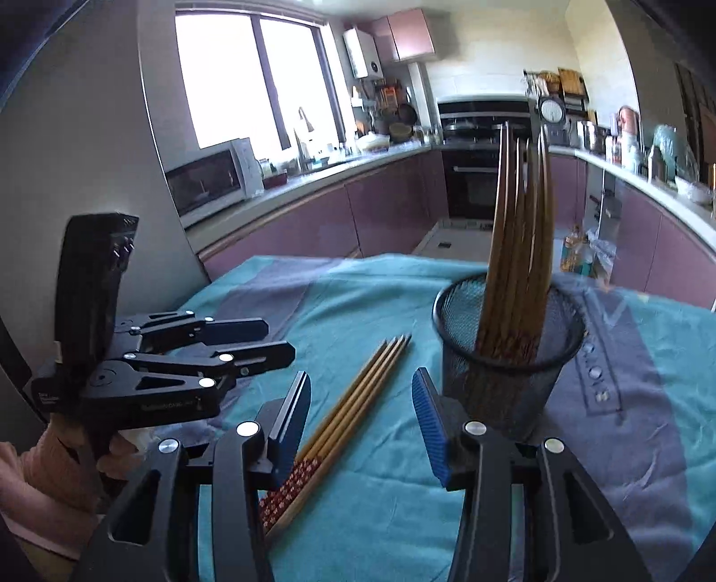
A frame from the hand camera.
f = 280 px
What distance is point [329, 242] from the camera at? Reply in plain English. Estimated at 105.8 cm.
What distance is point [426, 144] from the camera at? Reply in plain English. Estimated at 195.6 cm.
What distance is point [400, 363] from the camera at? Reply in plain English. Estimated at 24.9 cm.
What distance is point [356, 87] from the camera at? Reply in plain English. Estimated at 175.2 cm.
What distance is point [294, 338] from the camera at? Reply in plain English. Estimated at 30.8 cm.
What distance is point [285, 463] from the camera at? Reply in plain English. Estimated at 7.3 cm.
